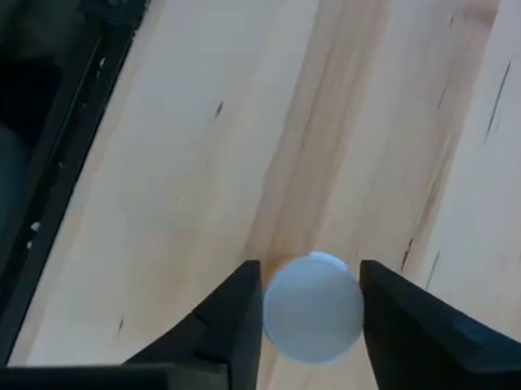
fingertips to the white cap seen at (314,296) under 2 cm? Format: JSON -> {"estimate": true}
